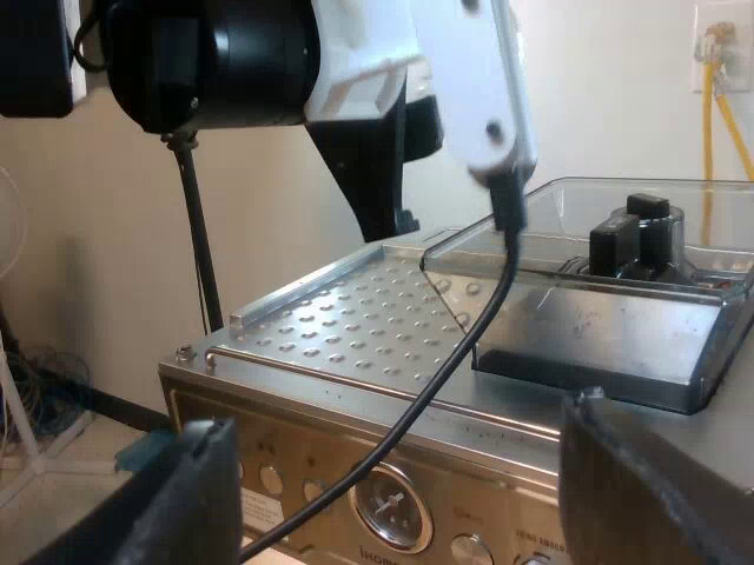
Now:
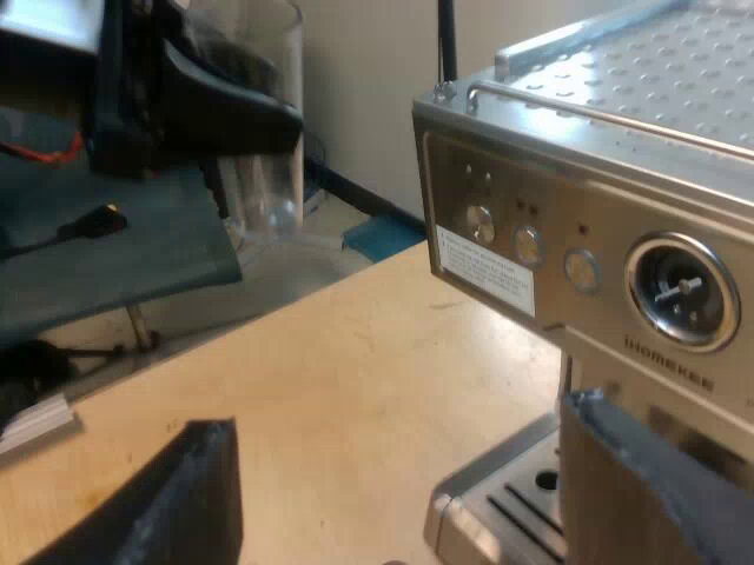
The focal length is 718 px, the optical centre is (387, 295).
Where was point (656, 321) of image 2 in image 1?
[380, 532]
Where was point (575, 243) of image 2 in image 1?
[308, 474]
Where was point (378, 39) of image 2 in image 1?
[138, 260]
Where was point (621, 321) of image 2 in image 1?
[355, 536]
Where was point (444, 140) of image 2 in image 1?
[189, 395]
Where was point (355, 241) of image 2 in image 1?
[129, 462]
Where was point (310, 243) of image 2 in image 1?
[77, 471]
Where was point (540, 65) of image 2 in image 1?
[268, 321]
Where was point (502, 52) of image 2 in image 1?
[236, 312]
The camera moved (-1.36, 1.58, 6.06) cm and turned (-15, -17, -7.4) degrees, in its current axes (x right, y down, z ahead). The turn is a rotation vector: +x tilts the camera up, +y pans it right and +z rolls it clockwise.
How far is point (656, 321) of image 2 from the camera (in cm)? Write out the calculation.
Match in image 1: (380, 532)
Lens distortion: small
Without the rotation = (380, 532) rotated by (15, 17, 7.4) degrees = (576, 351)
Shift in x = 576 − 656 = -80 px
Pixels from centre = 576 − 387 = 189 px
Depth = (focal length × move right − pixels from centre × move ahead) / shift = (718 × (-1.36) − 189 × 6.06) / (-80) = (-976.48 − 1145.34) / (-80) = -2121.82 / (-80) = 26.5 cm
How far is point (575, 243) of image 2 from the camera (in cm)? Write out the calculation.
Match in image 1: (308, 474)
Lens distortion: small
Without the rotation = (308, 474) rotated by (15, 17, 7.4) degrees = (513, 285)
Shift in x = 513 − 575 = -62 px
Pixels from centre = 513 − 387 = 126 px
Depth = (focal length × move right − pixels from centre × move ahead) / shift = (718 × (-1.36) − 126 × 6.06) / (-62) = (-976.48 − 763.56) / (-62) = -1740.04 / (-62) = 28.1 cm
